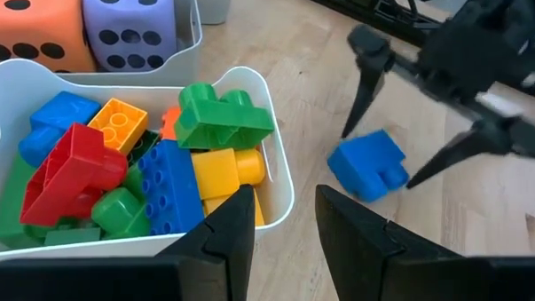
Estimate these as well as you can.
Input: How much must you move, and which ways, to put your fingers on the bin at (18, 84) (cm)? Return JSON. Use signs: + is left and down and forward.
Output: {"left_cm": 17.2, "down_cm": -2.7, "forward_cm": 9.8}
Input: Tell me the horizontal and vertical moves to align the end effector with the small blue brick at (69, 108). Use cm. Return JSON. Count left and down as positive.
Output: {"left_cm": 14.8, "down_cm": -0.8}
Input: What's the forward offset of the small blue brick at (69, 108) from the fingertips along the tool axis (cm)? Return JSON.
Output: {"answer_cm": 10.9}
